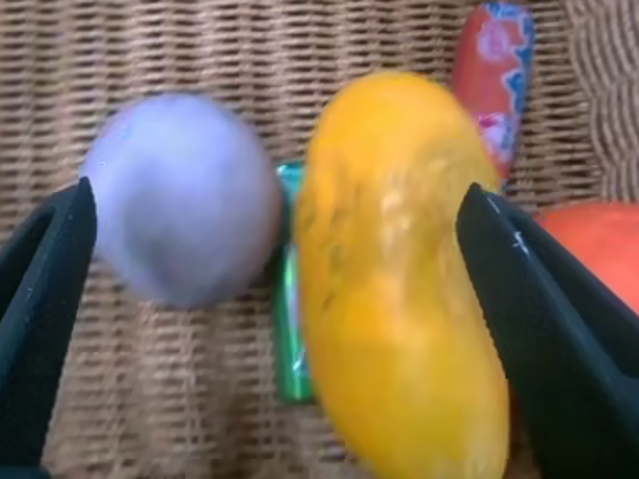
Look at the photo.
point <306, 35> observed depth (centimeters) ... 23.1
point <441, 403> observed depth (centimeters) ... 12.9
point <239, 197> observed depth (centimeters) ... 15.8
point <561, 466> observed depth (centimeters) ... 9.6
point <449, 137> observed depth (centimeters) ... 14.8
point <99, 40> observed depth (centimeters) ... 20.5
